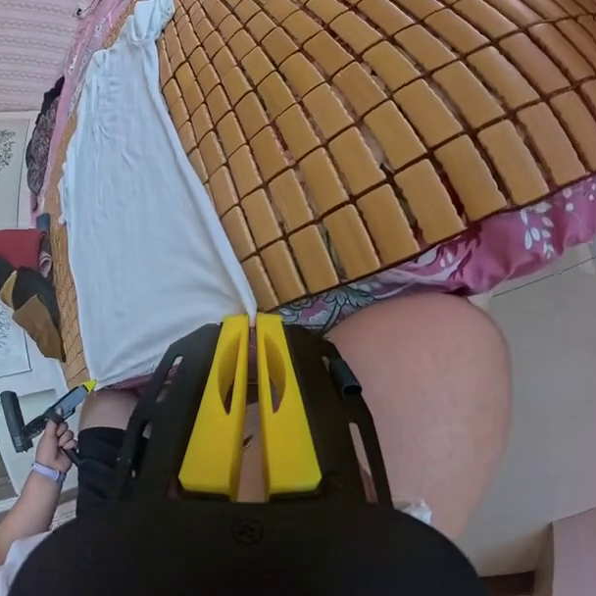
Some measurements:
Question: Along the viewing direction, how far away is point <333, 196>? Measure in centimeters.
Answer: 14.6 centimeters

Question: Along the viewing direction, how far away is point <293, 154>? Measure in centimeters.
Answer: 15.7 centimeters

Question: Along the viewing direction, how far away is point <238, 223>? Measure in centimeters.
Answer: 18.4 centimeters

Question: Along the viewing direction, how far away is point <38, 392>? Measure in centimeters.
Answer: 84.7 centimeters

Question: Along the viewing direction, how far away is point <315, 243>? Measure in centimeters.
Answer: 15.6 centimeters

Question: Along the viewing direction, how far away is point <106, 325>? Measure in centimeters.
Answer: 35.1 centimeters

